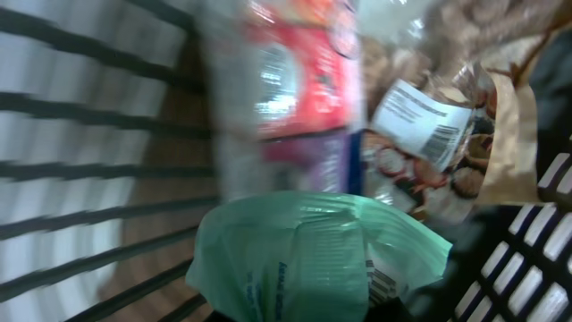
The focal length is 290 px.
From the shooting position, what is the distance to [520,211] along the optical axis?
197 mm

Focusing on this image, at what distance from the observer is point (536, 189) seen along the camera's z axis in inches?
7.36
